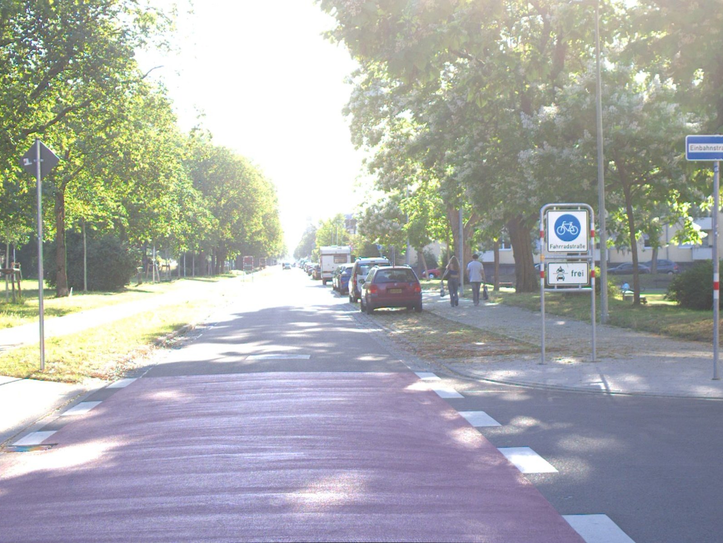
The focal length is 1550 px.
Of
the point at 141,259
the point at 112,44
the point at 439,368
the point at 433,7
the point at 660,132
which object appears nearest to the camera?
the point at 439,368

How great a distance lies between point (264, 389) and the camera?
725 inches

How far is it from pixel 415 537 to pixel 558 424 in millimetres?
5684

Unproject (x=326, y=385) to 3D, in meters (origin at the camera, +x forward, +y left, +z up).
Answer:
(18.92, 0.43, -1.38)

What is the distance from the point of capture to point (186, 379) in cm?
2059

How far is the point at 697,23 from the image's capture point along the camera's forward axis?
26199mm

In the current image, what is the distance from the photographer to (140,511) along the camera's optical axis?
9.52 meters

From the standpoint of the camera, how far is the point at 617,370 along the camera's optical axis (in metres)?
20.5

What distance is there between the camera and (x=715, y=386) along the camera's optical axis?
1791 centimetres

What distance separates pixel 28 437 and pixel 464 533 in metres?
7.02

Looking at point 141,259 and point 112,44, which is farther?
point 141,259

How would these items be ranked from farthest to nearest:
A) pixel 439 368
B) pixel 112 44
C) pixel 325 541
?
pixel 112 44
pixel 439 368
pixel 325 541

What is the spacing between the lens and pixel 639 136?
3717 cm

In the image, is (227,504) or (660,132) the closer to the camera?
(227,504)

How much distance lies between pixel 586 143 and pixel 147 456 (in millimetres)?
33519

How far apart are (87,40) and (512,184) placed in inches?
792

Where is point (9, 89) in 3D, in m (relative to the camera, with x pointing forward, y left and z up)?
(36.16, 8.24, 4.23)

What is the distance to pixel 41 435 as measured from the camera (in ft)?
47.7

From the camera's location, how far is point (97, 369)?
21.4 m

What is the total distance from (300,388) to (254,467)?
700 centimetres

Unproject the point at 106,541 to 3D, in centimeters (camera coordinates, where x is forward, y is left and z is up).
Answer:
(828, 136, -144)

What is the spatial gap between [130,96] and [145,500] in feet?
83.4
